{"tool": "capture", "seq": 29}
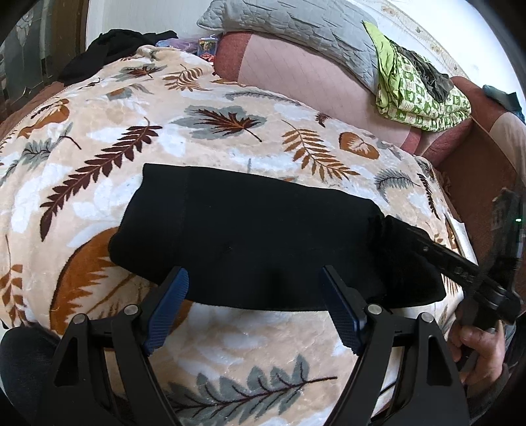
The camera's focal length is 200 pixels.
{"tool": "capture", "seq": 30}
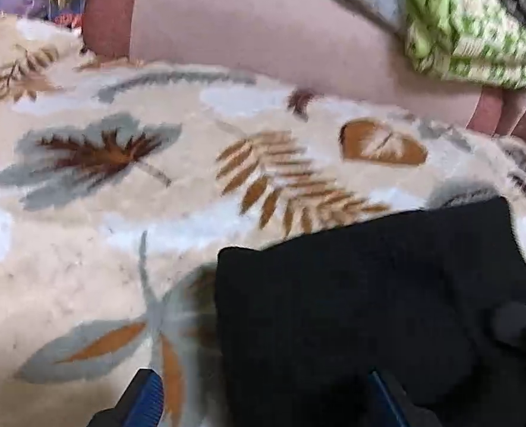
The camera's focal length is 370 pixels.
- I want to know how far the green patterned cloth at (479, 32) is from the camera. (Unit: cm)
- 45.3 cm
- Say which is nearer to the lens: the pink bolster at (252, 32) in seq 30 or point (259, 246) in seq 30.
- point (259, 246) in seq 30
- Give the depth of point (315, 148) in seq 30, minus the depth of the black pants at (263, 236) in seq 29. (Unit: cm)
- 20.0 cm
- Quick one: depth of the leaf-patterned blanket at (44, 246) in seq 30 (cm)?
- 19.8 cm
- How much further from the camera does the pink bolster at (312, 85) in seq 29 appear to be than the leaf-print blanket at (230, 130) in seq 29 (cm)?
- 19.3 cm
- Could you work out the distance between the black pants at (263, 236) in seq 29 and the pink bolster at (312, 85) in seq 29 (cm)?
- 55.0 cm
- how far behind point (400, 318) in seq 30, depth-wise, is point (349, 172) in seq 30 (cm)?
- 21.5 cm
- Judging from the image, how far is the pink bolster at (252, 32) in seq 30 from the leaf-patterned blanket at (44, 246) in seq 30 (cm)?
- 45.6 cm
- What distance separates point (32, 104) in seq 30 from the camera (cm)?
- 33.2 cm
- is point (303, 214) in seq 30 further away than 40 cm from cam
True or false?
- false
